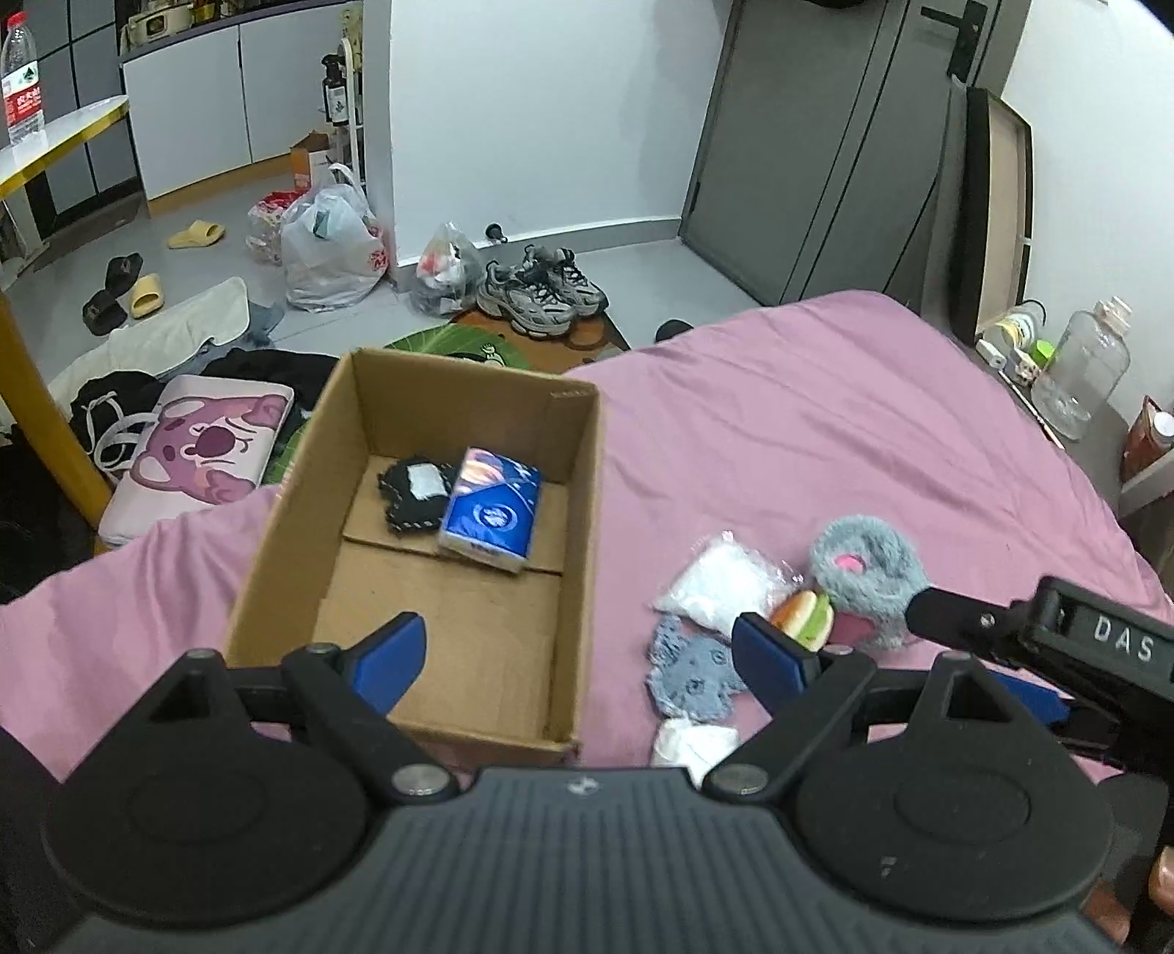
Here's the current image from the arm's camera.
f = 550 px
Side to side, the width of the blue tissue pack is about 5.1 centimeters.
Looking through the camera, the pink bedsheet @ (764,425) is about 42.5 centimeters away.
The pink pouch and the brown cardboard box @ (499,690) differ in depth, and the closer of them is the brown cardboard box.
